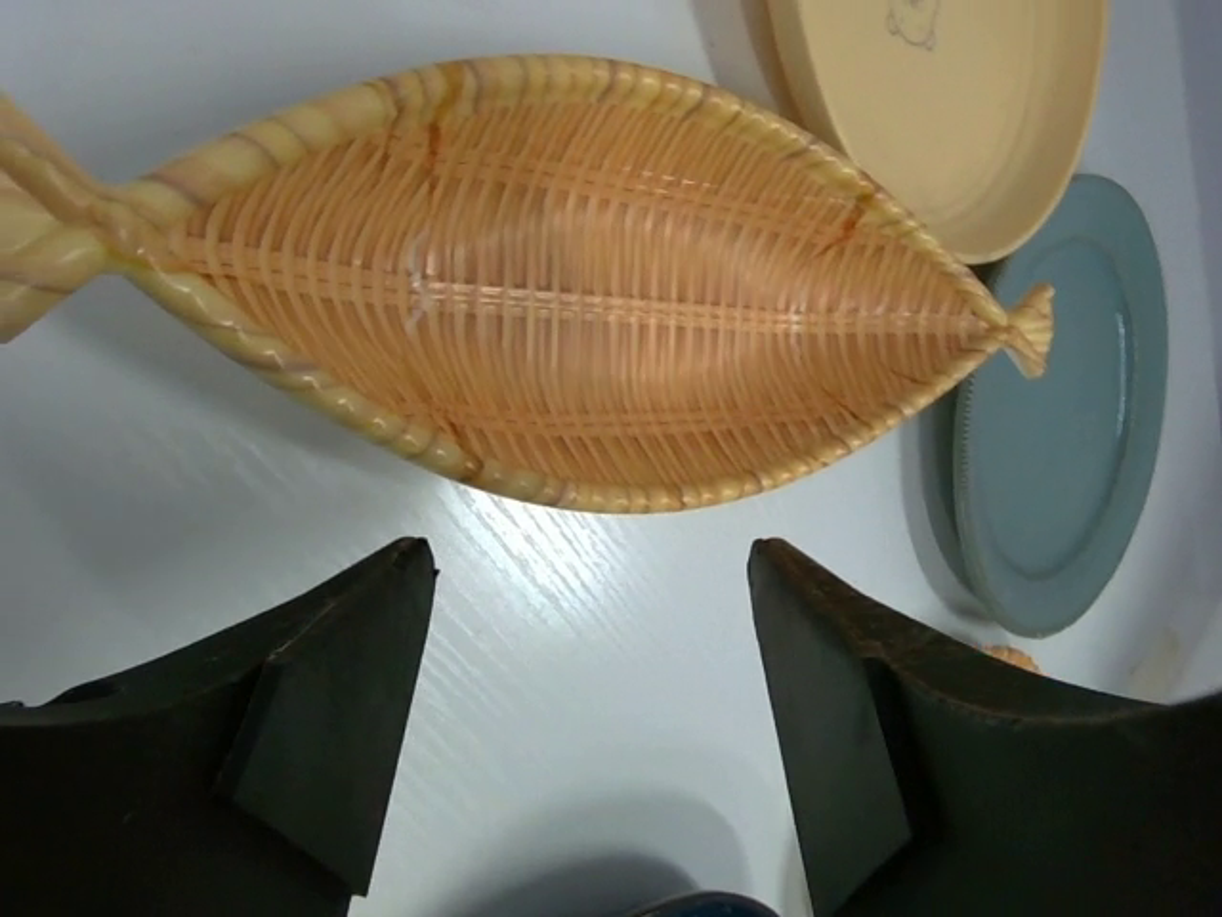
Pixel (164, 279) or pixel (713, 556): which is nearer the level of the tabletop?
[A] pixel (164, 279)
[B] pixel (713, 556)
[B] pixel (713, 556)
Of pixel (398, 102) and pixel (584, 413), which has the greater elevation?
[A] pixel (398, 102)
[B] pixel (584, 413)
[A] pixel (398, 102)
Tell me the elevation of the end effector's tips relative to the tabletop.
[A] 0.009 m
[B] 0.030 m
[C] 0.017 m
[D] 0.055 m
[D] 0.055 m
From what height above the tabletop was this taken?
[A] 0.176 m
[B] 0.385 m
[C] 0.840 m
[A] 0.176 m
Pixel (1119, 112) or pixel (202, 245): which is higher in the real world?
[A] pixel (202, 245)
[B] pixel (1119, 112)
[A] pixel (202, 245)
